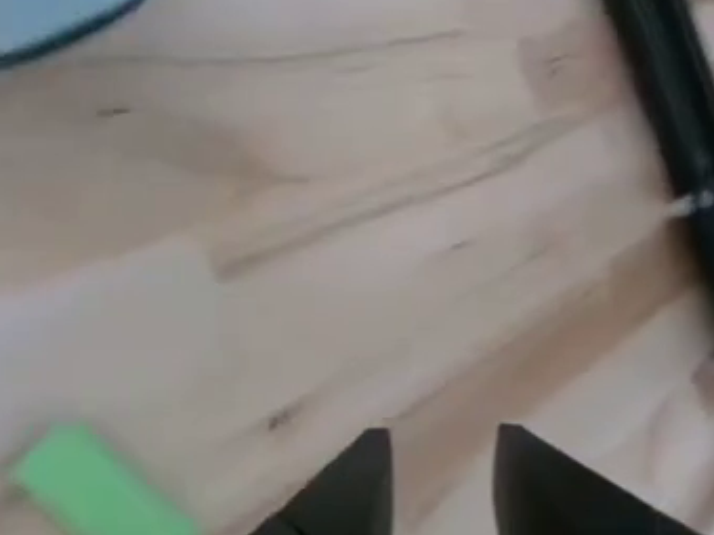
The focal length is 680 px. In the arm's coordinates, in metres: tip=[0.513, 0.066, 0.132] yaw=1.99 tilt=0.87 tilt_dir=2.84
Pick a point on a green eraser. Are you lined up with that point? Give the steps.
Green eraser: at (110, 510)
Spot straight below the gripper: (154, 484)
Gap right in the picture: about -0.014 m
Gap up in the picture: about -0.008 m
Picture right, in the arm's axes = (cos(yaw), sin(yaw)) = (cos(1.99), sin(1.99)) = (-0.407, 0.913)
Picture up, in the arm's axes = (-sin(yaw), cos(yaw)) = (-0.913, -0.407)
Move = gap right * picture right + gap up * picture up = -0.014 * (-0.407, 0.913) + (-0.008) * (-0.913, -0.407) = (0.013, -0.010) m
Target = tip + move = (0.513, 0.066) + (0.013, -0.010) = (0.526, 0.056) m
Length of the move = sqrt(0.013^2 + (-0.010)^2) = 0.016 m
Lined up (within 0.02 m)? 0.016 < 0.02, so yes
